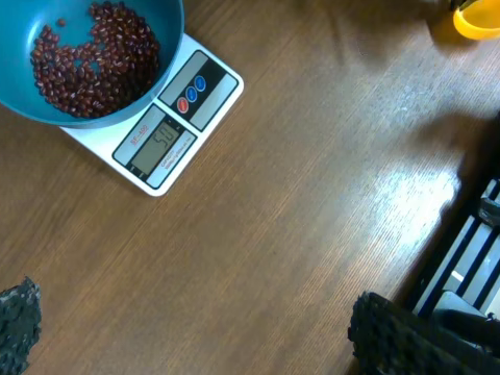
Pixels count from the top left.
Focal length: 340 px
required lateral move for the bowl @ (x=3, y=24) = left
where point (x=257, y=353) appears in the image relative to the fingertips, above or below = below
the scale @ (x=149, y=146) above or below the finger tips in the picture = above
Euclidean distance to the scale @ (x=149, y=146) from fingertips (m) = 0.250
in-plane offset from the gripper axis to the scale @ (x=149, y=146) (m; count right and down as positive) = -0.051, 0.036
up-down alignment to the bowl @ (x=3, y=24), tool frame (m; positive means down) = -0.072
